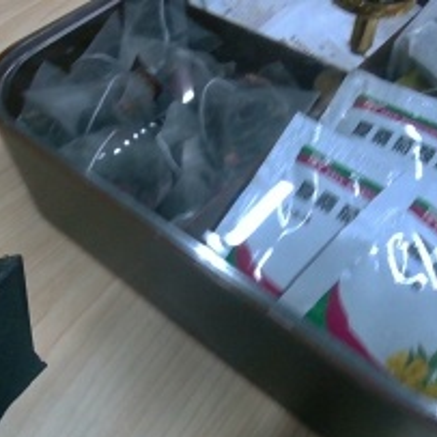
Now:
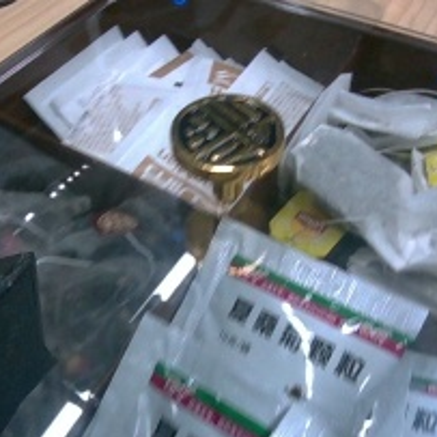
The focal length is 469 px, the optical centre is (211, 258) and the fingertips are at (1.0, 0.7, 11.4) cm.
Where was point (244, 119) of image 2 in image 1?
out of view
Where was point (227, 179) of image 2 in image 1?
[371, 12]
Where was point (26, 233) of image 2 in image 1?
[196, 67]
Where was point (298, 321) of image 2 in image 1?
[408, 135]
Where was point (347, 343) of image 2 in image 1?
out of view
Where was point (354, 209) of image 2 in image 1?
out of view
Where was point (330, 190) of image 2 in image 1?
[435, 65]
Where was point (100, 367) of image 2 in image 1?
[249, 157]
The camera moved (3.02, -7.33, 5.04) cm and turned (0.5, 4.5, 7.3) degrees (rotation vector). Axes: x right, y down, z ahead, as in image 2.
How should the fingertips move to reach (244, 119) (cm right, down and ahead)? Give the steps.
In image 1: out of view, so can't triangulate
Estimated depth ≈ 13.5 cm
Right of the camera = (x − centre x) × depth ÷ focal length = (244 − 211) × 13.5 ÷ 469 = 0.9 cm
Down from the camera = (y − centre y) × depth ÷ focal length = (119 − 258) × 13.5 ÷ 469 = -4.0 cm
Offset = (right, down, depth) − fingertips = (0.9, -4.0, 13.5) − (1.0, 0.7, 11.4) = (-0.1, -4.7, 2.1) cm
Between the fingers? no
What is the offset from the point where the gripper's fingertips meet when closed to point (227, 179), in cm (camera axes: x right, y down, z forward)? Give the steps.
In image 1: (371, 12)
Lens distortion: small
With the camera's turn undone = (371, 12) rotated by (-0.5, -4.5, -7.3) degrees = (299, 7)
Disparity in y = 7 − 179 = -172 px
Pixels from centre = 7 − 258 = -251 px
Depth = (focal length × move down − pixels from centre × move ahead) ÷ disparity = (469 × (-7.33) − (-251) × 5.04) ÷ (-172) = (-3437.77 − (-1265.04)) ÷ (-172) = -2172.73 ÷ (-172) = 12.6 cm
Right of the camera = (x − centre x) × depth ÷ focal length = (227 − 211) × 12.6 ÷ 469 = 0.4 cm
Down from the camera = (y − centre y) × depth ÷ focal length = (179 − 258) × 12.6 ÷ 469 = -2.1 cm
Offset = (right, down, depth) − fingertips = (0.4, -2.1, 12.6) − (1.0, 0.7, 11.4) = (-0.6, -2.8, 1.2) cm
Between the fingers? no
